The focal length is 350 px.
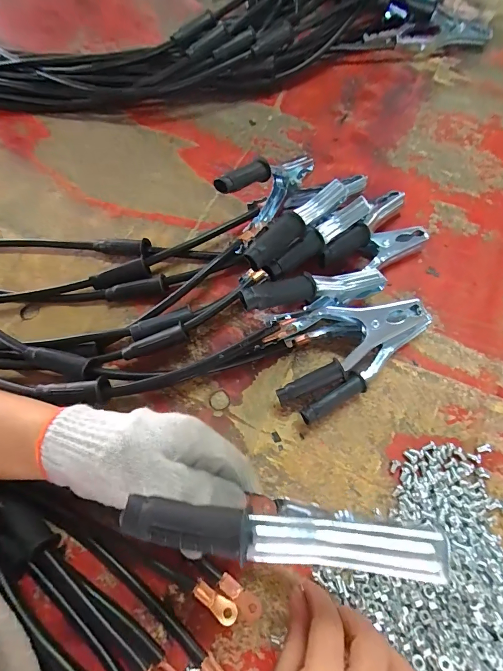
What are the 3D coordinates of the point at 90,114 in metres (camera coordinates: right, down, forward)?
(-0.233, -0.320, 0.505)

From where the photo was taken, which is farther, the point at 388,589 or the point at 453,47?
the point at 453,47

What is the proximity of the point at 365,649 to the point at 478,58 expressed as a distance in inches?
28.67

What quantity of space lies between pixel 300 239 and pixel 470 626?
0.307 meters

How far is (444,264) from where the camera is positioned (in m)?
0.373

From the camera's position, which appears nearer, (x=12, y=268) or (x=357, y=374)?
(x=357, y=374)

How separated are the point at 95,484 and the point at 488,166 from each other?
533 mm

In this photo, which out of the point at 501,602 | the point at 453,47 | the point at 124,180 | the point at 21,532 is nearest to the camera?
the point at 501,602

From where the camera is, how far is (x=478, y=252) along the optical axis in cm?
37.7

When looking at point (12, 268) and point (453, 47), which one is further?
point (453, 47)

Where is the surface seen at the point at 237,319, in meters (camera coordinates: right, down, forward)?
(-0.014, -0.016, 0.355)

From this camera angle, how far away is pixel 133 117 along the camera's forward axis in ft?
1.647

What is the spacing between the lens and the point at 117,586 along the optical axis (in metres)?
0.266

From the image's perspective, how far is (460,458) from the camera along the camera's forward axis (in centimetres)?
28.7

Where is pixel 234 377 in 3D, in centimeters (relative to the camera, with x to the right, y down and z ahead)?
(-1.6, 4.1, 33.2)

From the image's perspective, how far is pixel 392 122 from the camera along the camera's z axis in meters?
0.469

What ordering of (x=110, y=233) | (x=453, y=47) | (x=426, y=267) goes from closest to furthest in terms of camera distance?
(x=426, y=267) → (x=110, y=233) → (x=453, y=47)

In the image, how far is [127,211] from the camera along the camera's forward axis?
1.398ft

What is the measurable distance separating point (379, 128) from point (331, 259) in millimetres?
262

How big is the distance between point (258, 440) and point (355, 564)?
0.534ft

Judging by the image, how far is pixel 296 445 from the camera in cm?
30.3

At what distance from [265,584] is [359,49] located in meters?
0.688

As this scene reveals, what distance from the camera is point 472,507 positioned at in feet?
0.887
